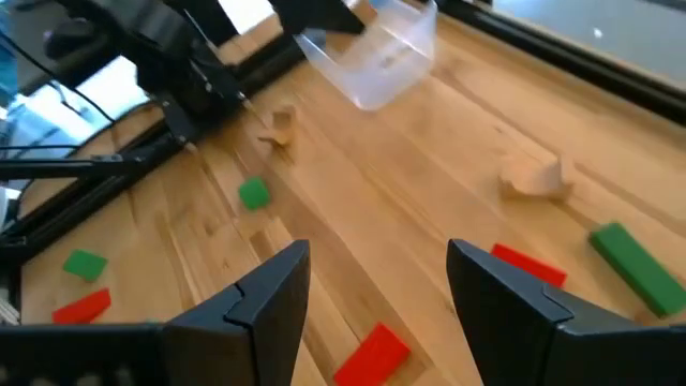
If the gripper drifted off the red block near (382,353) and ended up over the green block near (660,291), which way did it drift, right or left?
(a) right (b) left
a

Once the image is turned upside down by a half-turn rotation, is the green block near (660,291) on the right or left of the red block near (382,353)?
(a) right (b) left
b

